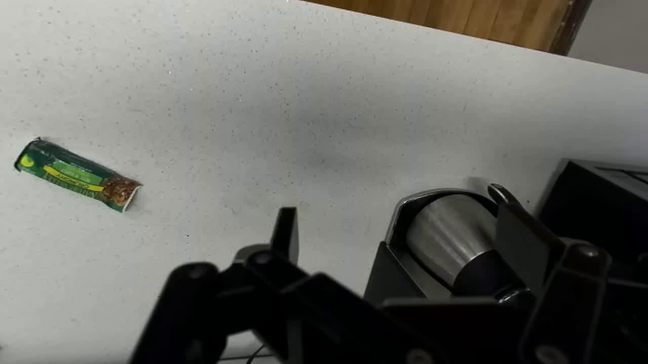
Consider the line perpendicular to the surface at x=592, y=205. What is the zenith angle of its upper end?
86°

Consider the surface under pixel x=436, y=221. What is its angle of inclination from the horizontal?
83°

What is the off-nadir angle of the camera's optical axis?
32°

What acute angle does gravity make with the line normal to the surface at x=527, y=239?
75°

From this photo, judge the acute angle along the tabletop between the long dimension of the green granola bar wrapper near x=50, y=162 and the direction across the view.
41°

